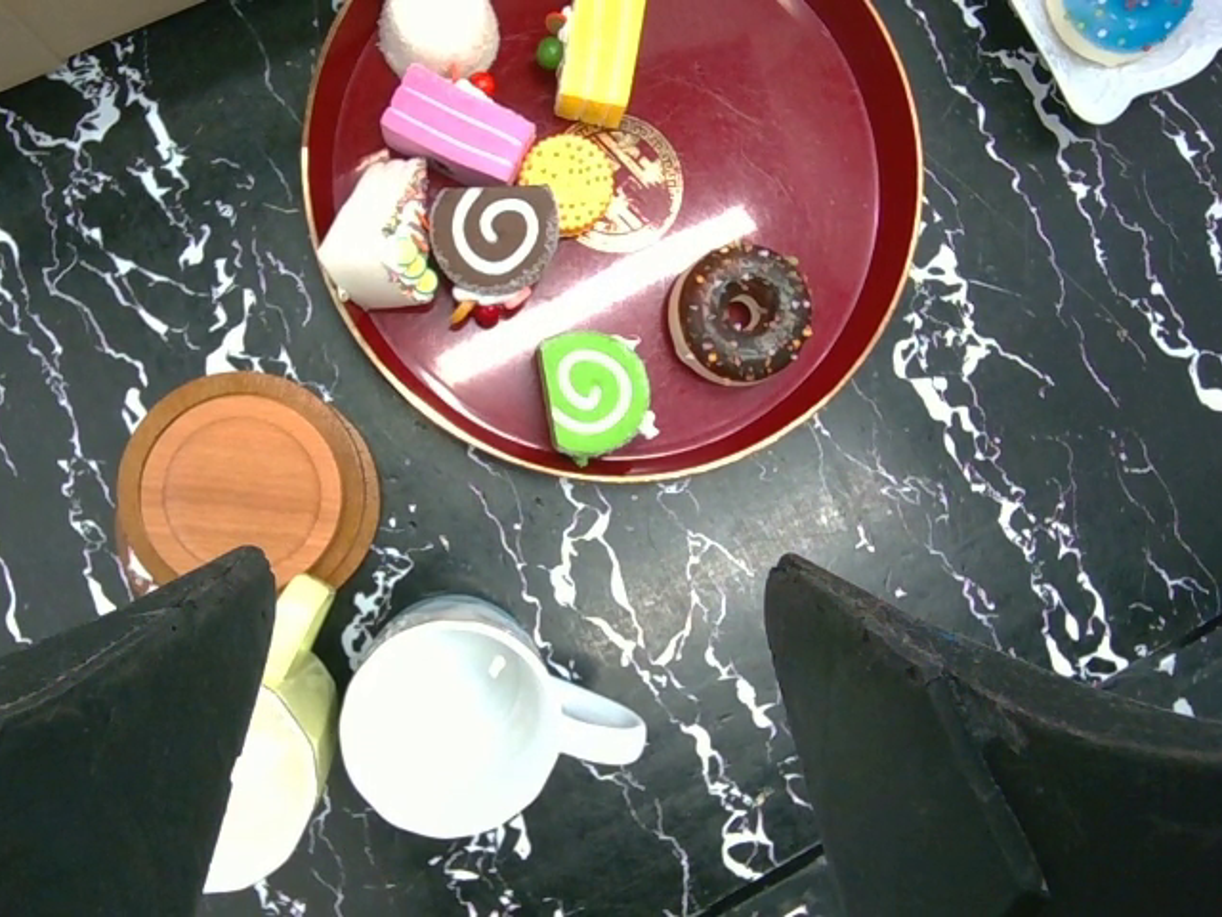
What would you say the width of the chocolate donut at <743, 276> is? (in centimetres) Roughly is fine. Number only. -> 7
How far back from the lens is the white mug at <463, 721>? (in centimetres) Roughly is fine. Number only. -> 34
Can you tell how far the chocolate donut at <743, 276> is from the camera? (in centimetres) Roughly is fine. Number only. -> 39
